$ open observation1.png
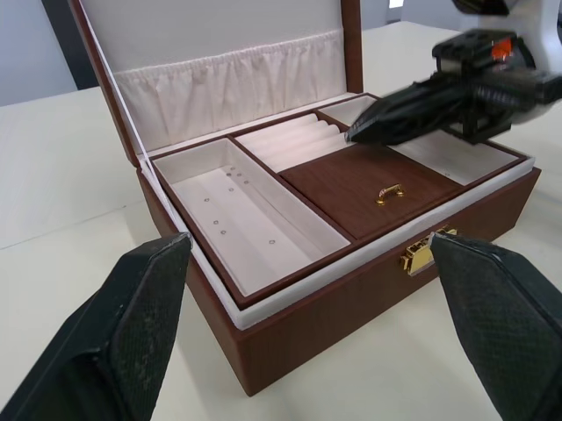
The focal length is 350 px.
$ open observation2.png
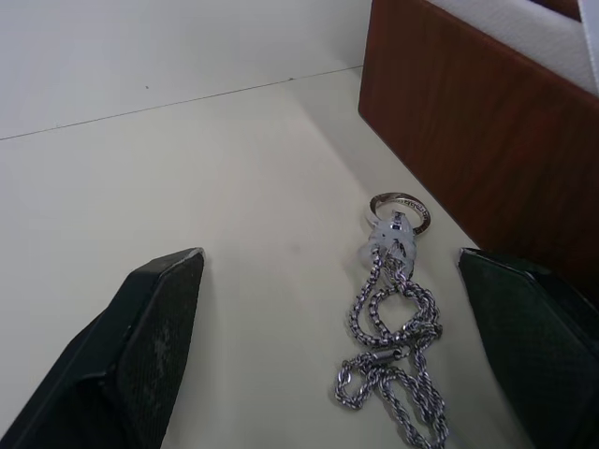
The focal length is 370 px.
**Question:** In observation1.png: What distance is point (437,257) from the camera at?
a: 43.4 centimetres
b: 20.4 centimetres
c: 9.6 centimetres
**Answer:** c

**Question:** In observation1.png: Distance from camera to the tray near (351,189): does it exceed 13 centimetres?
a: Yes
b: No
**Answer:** a

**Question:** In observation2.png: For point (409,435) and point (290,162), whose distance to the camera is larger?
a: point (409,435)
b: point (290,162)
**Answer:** b

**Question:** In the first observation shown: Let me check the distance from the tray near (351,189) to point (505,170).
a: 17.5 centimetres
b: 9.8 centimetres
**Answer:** b

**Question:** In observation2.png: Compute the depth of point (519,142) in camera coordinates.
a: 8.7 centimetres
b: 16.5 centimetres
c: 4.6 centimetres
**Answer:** a

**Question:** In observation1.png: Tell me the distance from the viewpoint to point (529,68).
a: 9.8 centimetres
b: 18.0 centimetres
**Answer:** b

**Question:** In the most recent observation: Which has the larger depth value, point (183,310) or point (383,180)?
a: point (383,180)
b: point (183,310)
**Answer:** a

